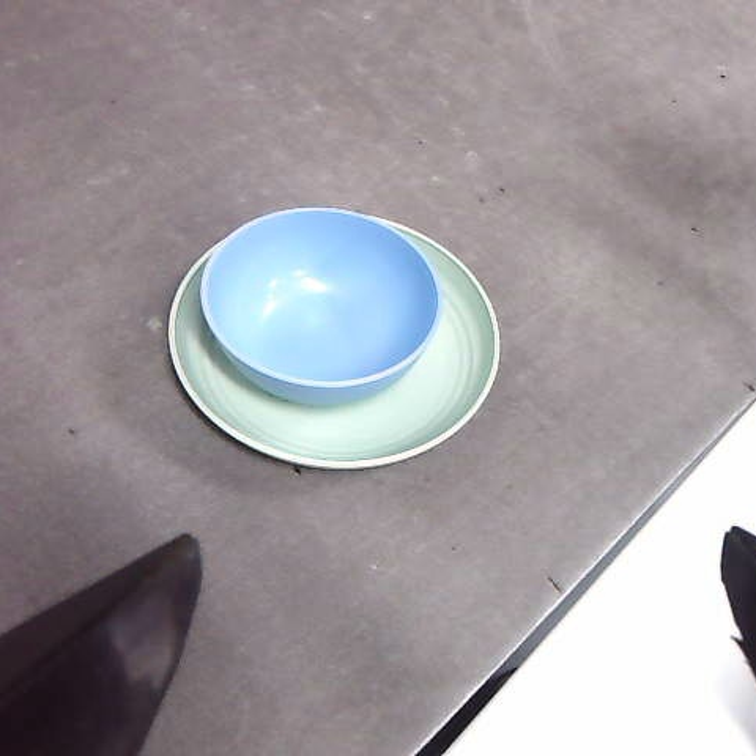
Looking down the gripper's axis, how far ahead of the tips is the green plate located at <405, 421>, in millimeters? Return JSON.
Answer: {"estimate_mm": 295}
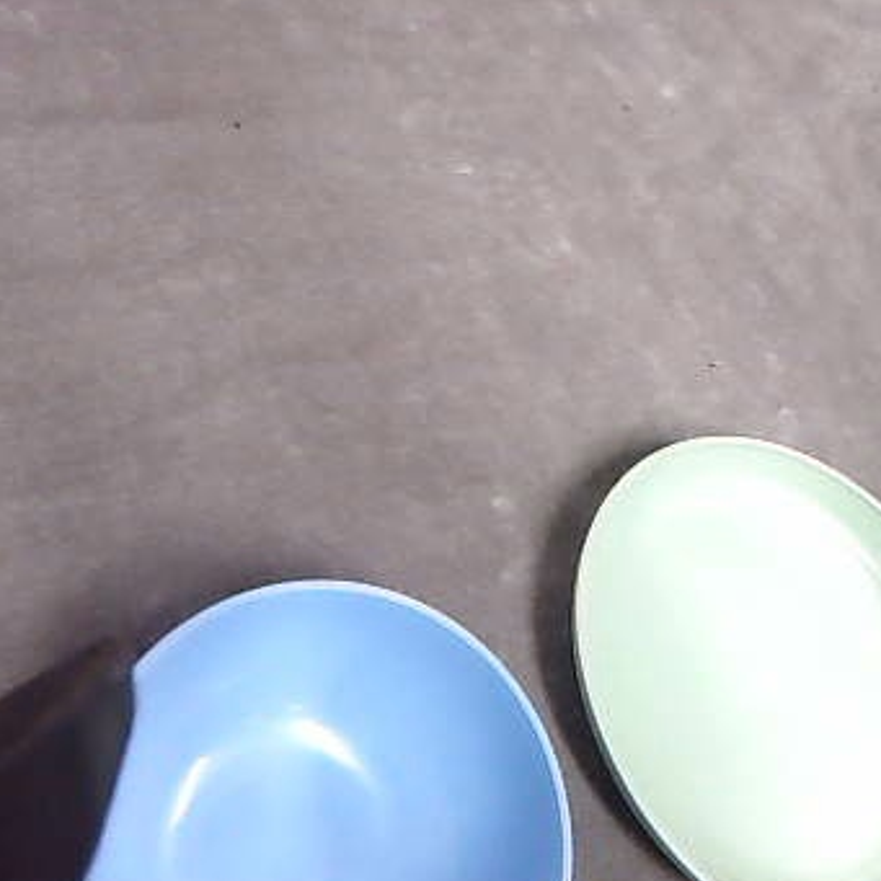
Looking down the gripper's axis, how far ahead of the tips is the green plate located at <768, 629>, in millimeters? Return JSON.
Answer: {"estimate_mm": 310}
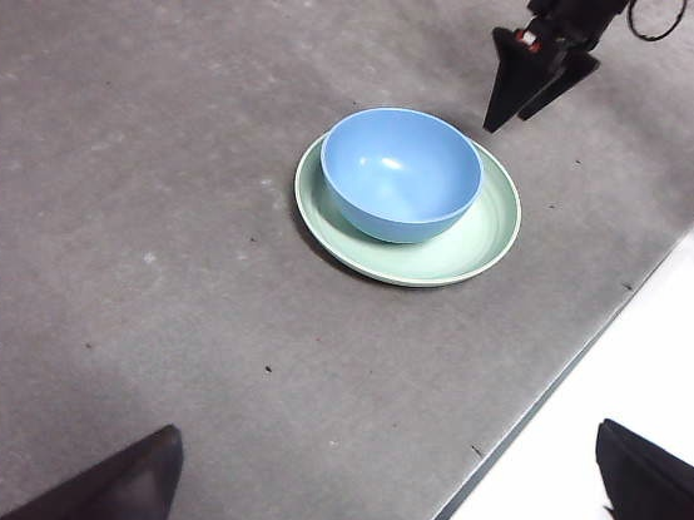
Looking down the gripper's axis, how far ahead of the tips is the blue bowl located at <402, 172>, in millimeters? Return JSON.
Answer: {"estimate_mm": 430}
